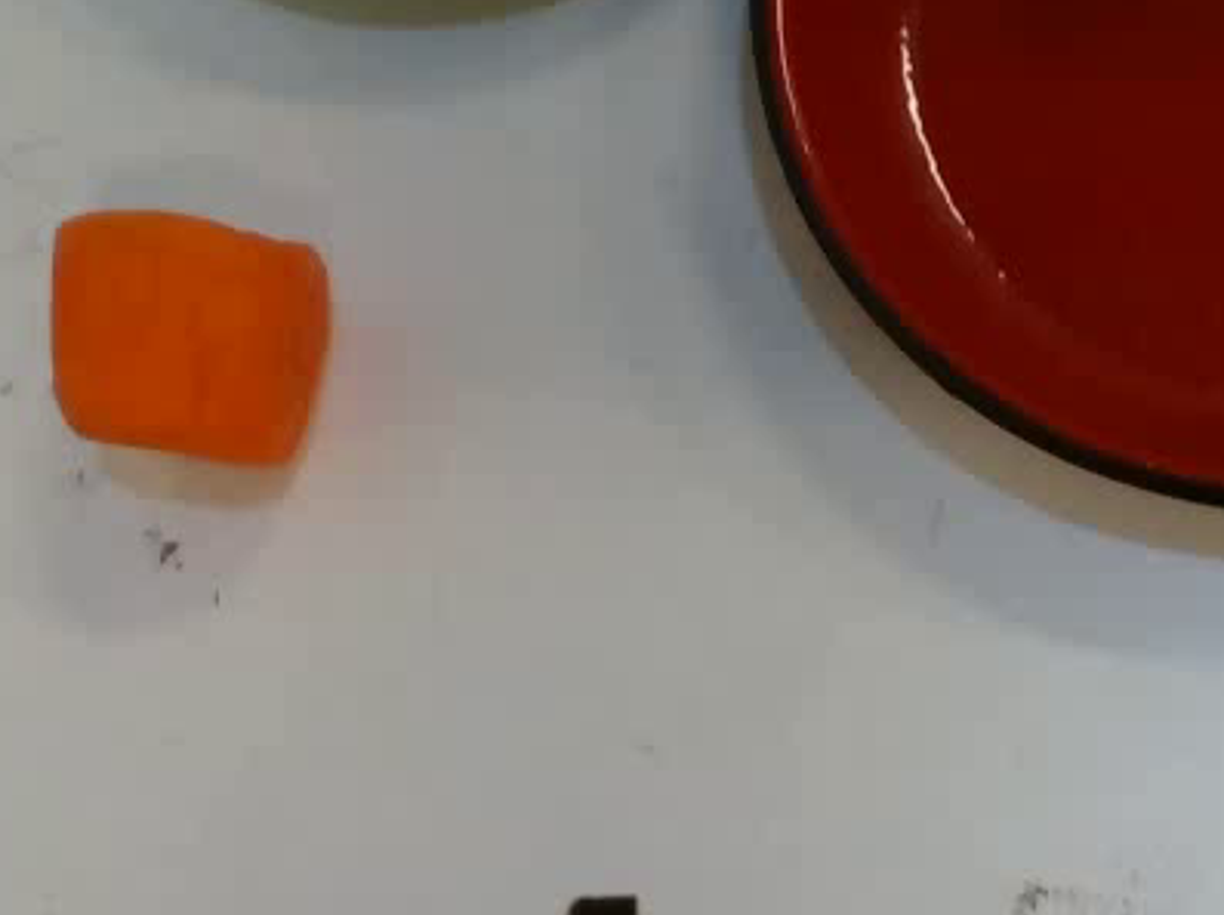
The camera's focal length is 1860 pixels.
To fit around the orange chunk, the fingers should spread 6 cm.
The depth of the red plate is 41 cm.
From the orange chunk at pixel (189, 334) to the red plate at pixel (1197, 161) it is 22 cm.
